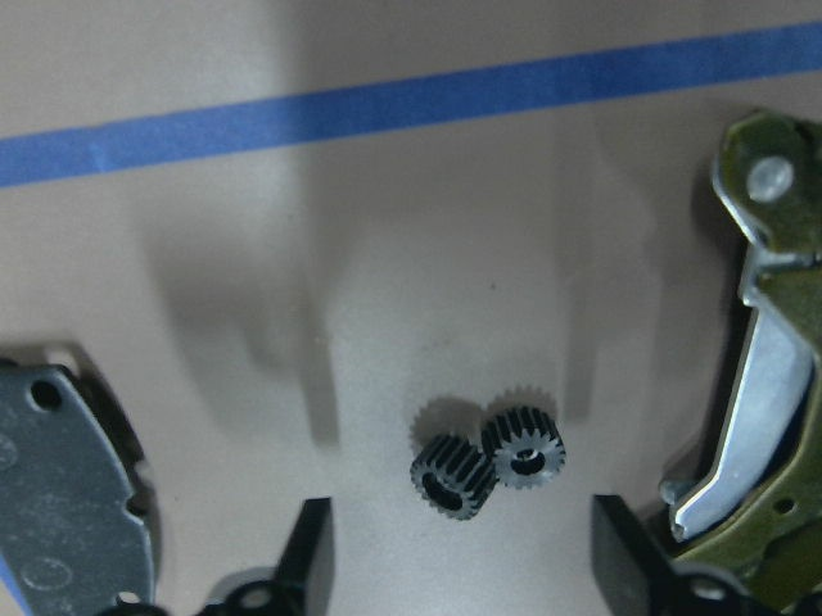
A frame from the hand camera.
Prompt: Which way, and how far, should the hand shift sideways to be centered on the small dark toothed bearing gear near (452, 474)?
Response: left: 2 millimeters

Prompt: Looking through the wrist camera, do I go up or down to face the small dark toothed bearing gear near (452, 474) head-on?
Response: up

